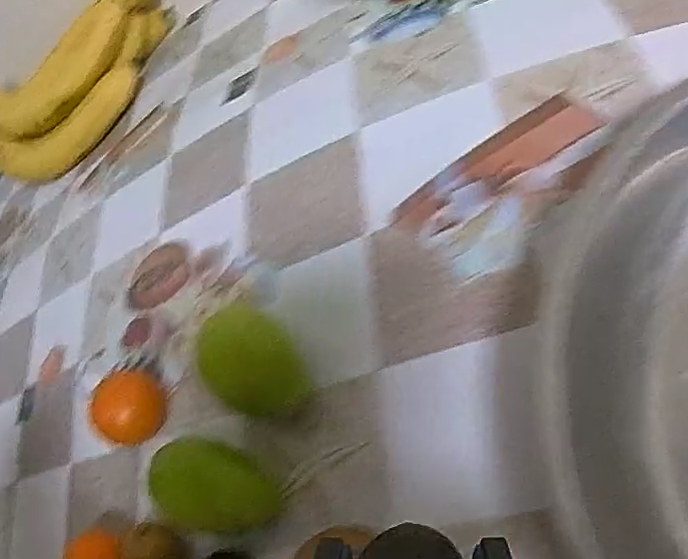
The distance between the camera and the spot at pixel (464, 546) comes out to 7.0 inches.
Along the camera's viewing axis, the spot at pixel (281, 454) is 9.2 inches out.
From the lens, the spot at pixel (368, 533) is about 7.8 inches away.
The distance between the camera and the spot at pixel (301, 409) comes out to 9.4 inches.
